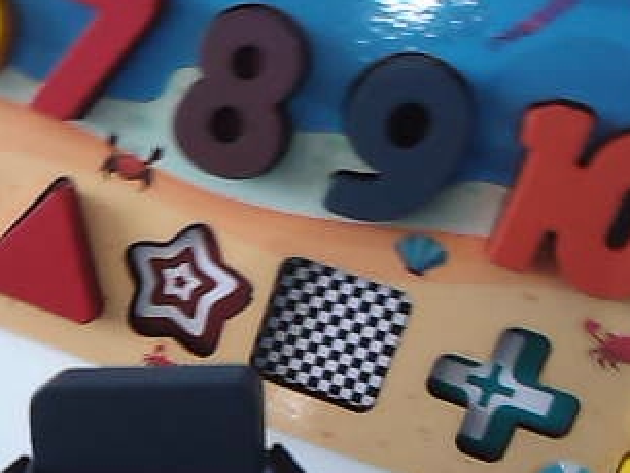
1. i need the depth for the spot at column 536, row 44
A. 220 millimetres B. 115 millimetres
A
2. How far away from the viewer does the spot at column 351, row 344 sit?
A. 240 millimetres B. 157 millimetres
A
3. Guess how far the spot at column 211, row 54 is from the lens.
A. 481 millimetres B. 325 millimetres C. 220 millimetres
C
